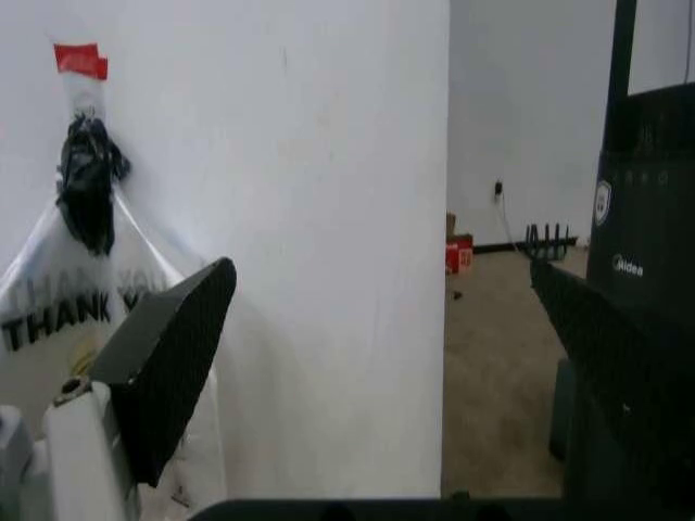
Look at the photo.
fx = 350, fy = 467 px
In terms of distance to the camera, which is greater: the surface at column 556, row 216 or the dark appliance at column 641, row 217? The surface at column 556, row 216
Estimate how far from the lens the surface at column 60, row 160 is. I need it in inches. 18.1 inches
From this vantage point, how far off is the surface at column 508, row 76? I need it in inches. 104.7 inches
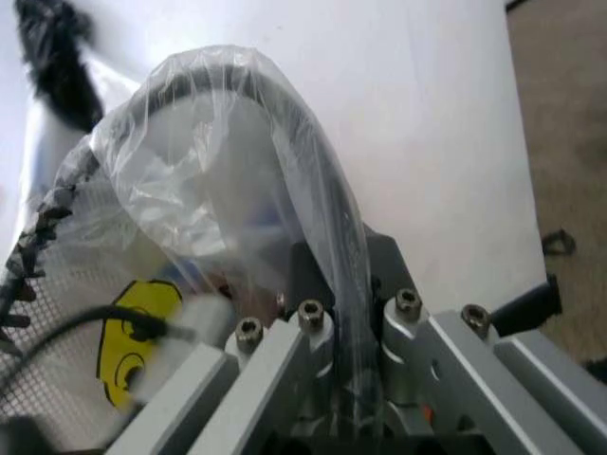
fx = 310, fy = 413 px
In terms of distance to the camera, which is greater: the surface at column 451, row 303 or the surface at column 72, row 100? The surface at column 451, row 303
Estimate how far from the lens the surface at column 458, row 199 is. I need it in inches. 17.6 inches
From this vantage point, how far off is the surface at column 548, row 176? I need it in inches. 30.1 inches
